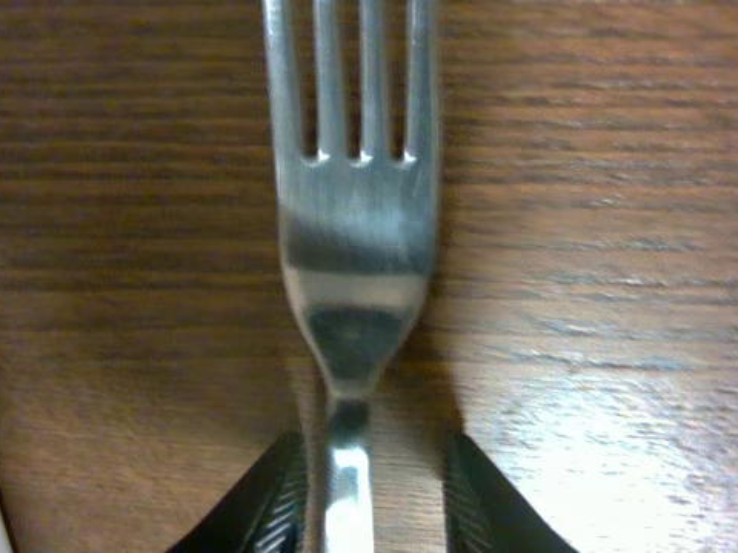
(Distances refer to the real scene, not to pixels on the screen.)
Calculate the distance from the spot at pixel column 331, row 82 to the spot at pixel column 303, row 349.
Best guess: 0.047 meters.
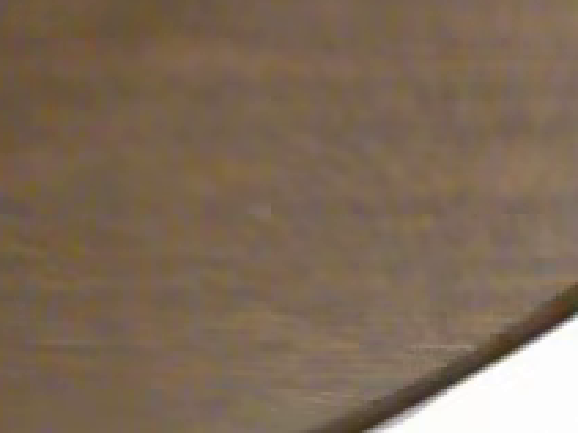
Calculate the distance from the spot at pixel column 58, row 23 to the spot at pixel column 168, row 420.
Best guess: 0.095 meters.
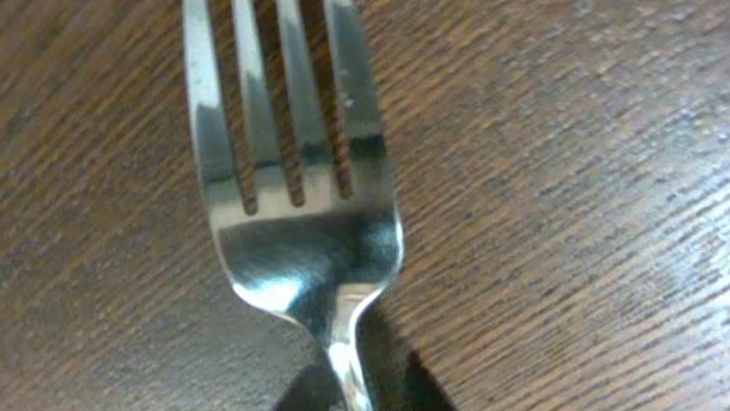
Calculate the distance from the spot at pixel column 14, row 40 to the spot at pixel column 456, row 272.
Best guess: 0.078 meters.
